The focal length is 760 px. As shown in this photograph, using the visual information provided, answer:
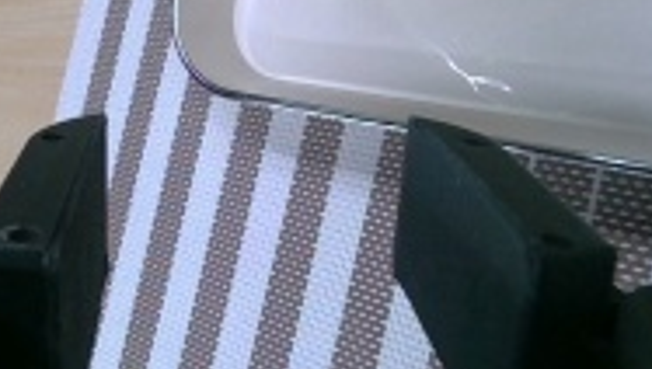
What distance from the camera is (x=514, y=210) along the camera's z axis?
0.264 ft

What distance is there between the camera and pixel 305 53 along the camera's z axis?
198 millimetres

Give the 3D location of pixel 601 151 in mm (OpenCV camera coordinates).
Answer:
(48, -6, 146)

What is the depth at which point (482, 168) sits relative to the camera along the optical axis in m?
0.089

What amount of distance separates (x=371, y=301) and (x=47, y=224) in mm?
119

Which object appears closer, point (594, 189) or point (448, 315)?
point (448, 315)

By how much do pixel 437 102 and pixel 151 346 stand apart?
4.19 inches

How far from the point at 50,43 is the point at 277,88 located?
0.369 feet

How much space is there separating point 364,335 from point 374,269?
0.60 inches

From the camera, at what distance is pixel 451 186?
0.092 meters

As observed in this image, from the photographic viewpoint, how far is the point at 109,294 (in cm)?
22.9

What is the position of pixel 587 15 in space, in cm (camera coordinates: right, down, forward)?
(5.1, -3.4, 16.2)

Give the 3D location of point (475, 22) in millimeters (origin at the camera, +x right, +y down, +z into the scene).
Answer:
(32, -36, 174)

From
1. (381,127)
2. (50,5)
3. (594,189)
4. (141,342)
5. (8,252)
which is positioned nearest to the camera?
(8,252)

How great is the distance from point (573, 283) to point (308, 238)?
0.121m

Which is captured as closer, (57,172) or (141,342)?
(57,172)

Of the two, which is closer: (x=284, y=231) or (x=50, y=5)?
(x=284, y=231)

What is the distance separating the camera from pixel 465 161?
91mm

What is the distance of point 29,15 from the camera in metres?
0.271

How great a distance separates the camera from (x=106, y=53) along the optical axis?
24.4cm

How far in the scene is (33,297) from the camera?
0.226 feet

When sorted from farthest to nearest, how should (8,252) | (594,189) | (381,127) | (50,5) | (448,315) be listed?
(50,5) > (381,127) > (594,189) > (448,315) > (8,252)
